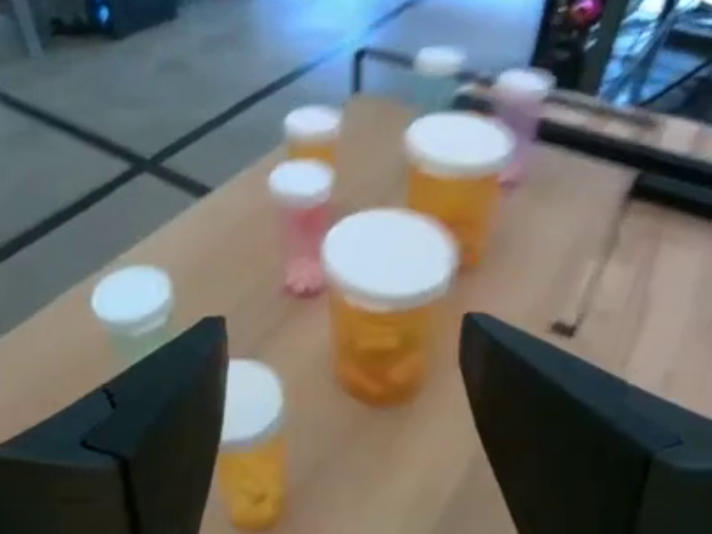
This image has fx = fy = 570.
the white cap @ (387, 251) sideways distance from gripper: 2.3 cm right
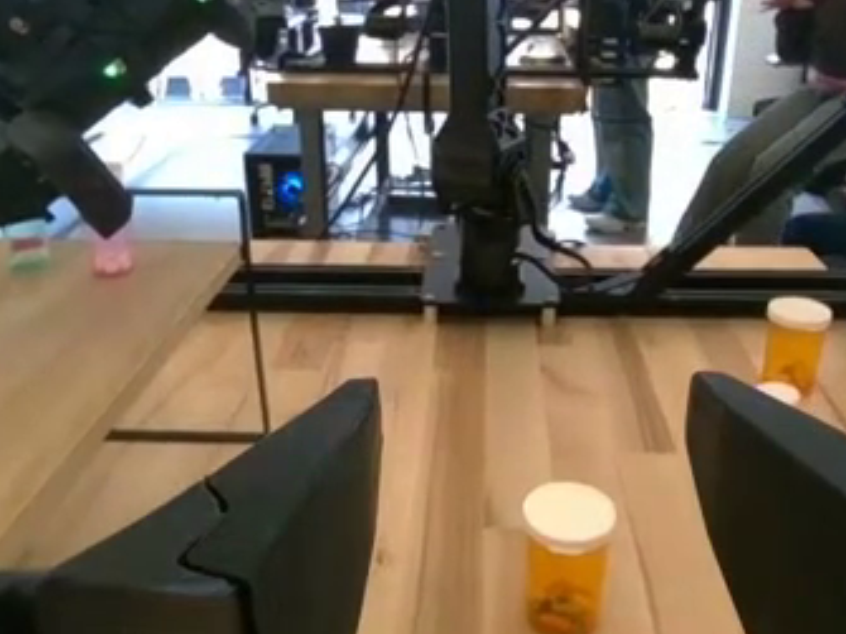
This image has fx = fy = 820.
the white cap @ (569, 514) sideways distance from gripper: 4.4 cm right
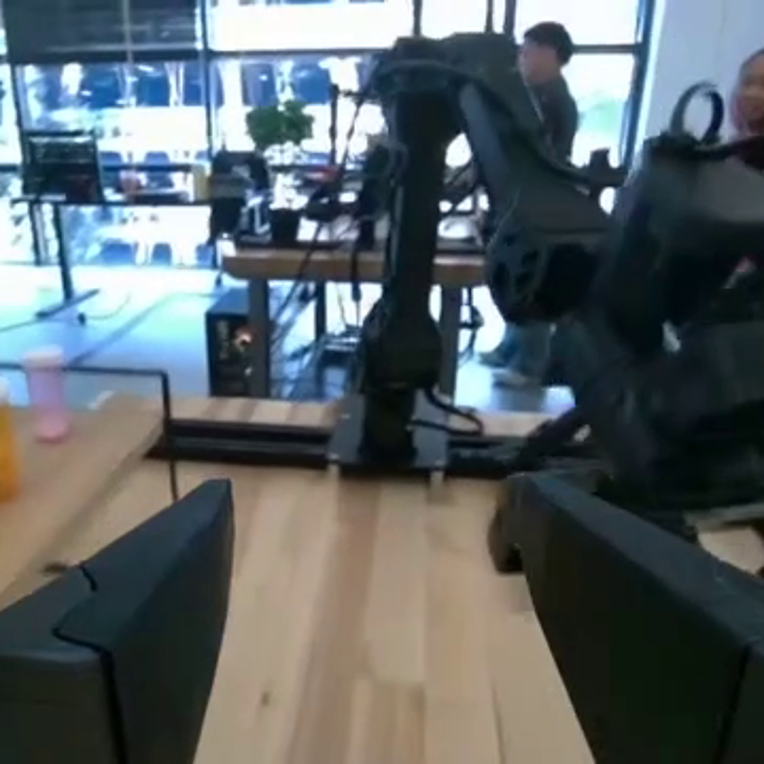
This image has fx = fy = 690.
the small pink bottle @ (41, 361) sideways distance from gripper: 19.0 cm left
